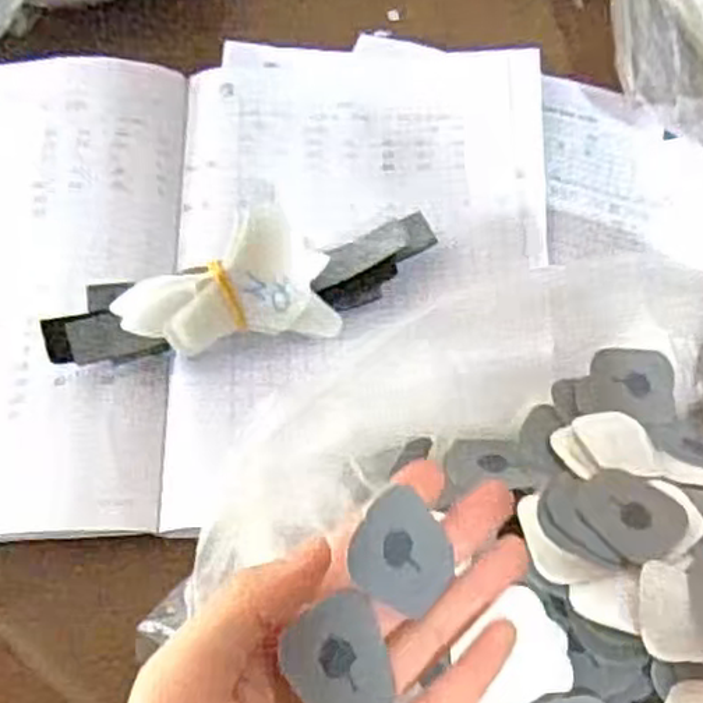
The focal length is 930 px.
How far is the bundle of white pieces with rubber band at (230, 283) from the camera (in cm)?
40.9
